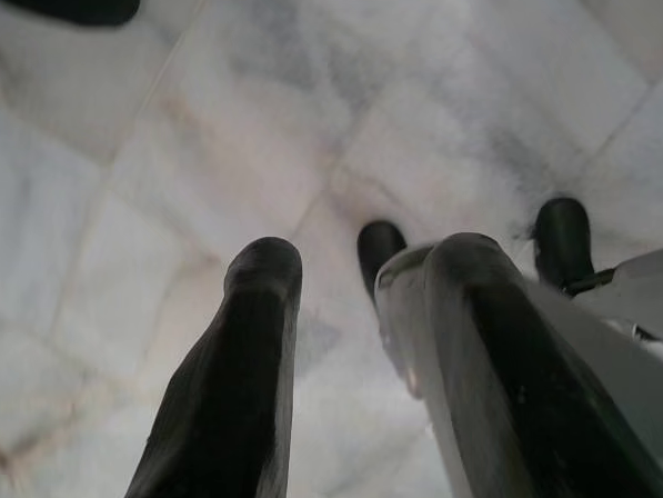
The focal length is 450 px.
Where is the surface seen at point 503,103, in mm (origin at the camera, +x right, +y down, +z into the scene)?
(220, -185, 570)

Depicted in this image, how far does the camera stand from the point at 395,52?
0.564m

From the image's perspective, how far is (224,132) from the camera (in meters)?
0.589

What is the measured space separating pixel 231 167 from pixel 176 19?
19.9 cm

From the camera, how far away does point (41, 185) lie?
61.3 centimetres

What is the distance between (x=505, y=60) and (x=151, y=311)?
0.581 meters

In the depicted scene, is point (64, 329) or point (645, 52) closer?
point (645, 52)

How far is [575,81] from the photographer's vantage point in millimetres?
563

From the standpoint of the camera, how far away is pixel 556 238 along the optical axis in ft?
1.890

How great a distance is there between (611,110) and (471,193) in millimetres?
203

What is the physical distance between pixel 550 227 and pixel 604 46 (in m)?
0.234

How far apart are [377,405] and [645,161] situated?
484 mm

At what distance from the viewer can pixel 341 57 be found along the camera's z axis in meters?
0.568

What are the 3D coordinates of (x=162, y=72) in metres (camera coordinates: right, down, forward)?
(-0.220, -0.230, 0.579)

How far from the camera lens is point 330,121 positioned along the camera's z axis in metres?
0.582

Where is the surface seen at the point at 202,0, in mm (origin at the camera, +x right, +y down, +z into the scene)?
(-164, -315, 562)

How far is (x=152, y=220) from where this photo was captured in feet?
2.011

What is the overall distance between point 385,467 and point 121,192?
543 mm

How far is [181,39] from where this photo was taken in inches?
22.48
